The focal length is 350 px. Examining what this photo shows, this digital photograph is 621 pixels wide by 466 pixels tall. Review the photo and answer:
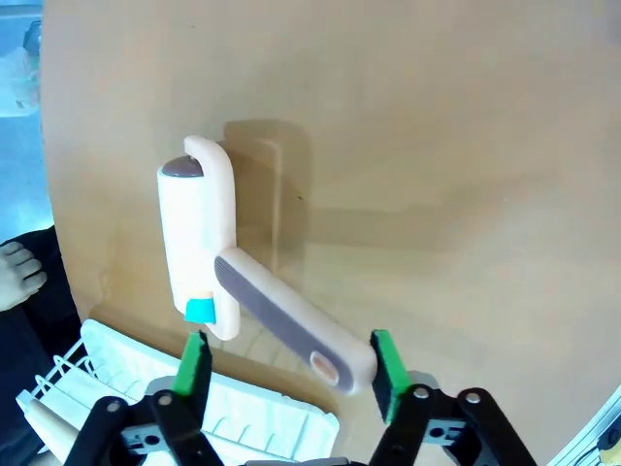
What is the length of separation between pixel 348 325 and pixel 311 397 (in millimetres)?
106

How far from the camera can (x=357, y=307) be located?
0.26 m

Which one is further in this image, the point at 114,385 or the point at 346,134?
the point at 114,385

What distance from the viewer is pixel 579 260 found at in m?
0.19

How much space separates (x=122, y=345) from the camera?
12.66 inches

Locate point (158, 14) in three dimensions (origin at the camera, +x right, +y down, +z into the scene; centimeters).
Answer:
(-10.4, -15.3, 18.9)

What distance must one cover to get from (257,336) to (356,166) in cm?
17.8

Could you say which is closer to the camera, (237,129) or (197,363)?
(197,363)

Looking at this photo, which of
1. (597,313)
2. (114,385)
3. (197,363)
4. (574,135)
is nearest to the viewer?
(197,363)

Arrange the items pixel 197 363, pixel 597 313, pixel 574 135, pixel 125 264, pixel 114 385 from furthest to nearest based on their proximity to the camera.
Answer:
pixel 114 385 → pixel 125 264 → pixel 597 313 → pixel 574 135 → pixel 197 363

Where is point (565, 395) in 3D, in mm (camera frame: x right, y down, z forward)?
(236, 146, 243)

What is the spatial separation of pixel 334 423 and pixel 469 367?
0.439 feet

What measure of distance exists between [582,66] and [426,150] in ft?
0.36

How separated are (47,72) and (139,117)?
134 millimetres

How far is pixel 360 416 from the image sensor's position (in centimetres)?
32.3

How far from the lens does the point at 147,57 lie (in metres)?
0.21

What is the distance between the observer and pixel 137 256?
30.5 centimetres

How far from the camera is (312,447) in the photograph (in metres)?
0.32

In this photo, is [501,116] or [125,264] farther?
[125,264]

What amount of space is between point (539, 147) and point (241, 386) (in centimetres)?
31.2

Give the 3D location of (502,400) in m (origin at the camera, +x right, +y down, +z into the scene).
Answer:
(0.174, 0.147, 0.265)

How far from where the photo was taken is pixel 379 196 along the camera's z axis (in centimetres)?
21.2

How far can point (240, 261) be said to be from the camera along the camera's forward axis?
0.18m
